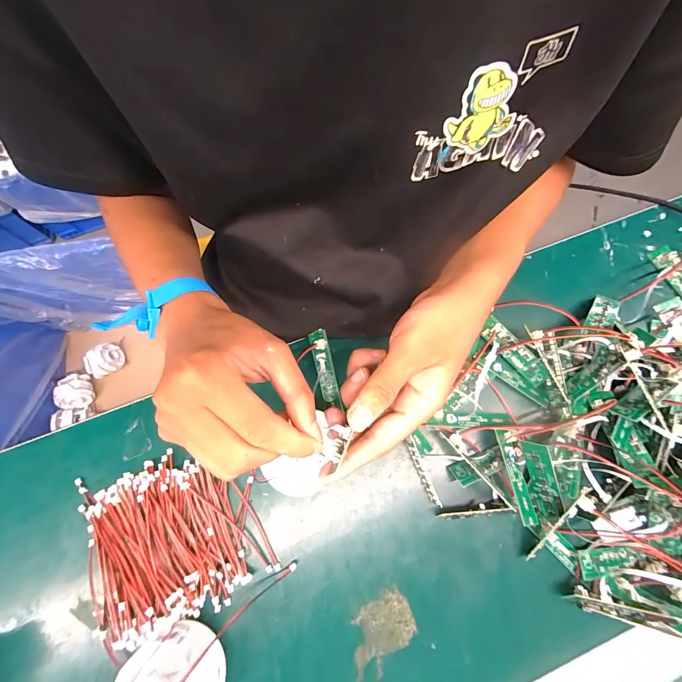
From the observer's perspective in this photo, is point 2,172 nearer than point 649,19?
No

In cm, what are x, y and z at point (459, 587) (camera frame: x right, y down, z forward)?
(10.3, 21.3, 27.7)

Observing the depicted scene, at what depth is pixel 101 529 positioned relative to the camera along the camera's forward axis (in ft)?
0.888

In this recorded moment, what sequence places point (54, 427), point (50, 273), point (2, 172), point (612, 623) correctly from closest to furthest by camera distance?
point (612, 623), point (50, 273), point (54, 427), point (2, 172)

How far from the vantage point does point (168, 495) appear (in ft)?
0.929

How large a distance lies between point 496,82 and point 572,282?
0.270 metres

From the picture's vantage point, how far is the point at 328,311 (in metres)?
0.344

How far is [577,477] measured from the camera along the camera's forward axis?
28.7 centimetres

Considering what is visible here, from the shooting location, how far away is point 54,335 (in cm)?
73.8

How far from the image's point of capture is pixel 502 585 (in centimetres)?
27.7

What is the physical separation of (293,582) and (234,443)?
193mm

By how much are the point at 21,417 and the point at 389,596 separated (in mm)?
772

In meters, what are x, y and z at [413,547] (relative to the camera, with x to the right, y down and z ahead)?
(0.065, 0.185, 0.287)

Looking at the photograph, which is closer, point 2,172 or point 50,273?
point 50,273

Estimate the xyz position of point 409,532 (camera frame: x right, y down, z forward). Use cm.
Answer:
(6.2, 17.3, 29.0)

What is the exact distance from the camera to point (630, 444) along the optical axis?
0.914 feet

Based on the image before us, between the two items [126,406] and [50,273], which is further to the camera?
[50,273]

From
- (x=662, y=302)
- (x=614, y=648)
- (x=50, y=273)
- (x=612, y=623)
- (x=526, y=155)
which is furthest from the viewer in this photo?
(x=50, y=273)

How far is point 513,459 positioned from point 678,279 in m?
0.281

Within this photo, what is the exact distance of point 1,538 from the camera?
287 mm

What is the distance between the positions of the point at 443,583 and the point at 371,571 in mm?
63

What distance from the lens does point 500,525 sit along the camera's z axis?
0.951 feet

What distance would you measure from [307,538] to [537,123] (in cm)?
36.0
